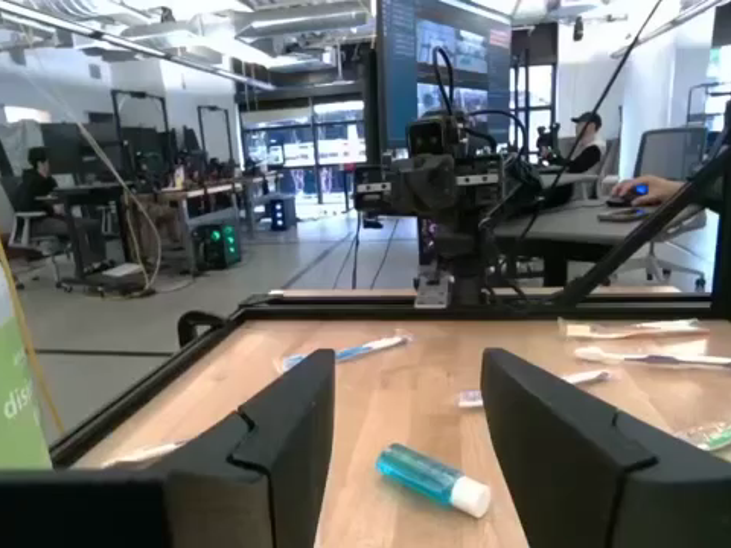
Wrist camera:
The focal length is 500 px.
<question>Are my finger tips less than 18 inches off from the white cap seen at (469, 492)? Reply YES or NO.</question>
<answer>YES.</answer>
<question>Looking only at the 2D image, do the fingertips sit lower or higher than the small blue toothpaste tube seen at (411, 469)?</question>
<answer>Higher.</answer>
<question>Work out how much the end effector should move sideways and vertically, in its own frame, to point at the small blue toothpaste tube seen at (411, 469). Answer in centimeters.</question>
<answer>right 3, down 21</answer>
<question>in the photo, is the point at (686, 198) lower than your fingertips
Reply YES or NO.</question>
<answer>NO.</answer>
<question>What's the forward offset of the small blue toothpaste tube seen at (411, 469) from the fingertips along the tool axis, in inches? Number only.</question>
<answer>8</answer>
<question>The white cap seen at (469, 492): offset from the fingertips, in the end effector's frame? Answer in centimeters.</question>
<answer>right 7, down 21, forward 18</answer>
